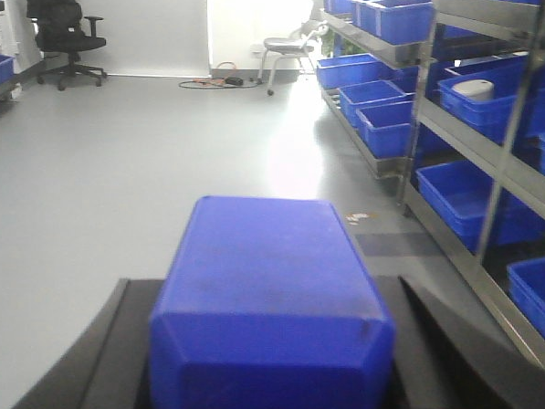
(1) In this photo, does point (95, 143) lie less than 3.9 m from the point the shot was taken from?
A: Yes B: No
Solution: A
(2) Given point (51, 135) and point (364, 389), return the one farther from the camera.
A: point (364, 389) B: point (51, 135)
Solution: B
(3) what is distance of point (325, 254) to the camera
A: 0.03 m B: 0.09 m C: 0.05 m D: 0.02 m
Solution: B
